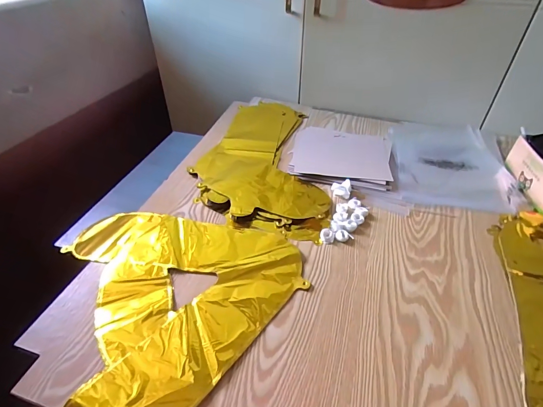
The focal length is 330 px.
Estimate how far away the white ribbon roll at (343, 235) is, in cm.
52.6
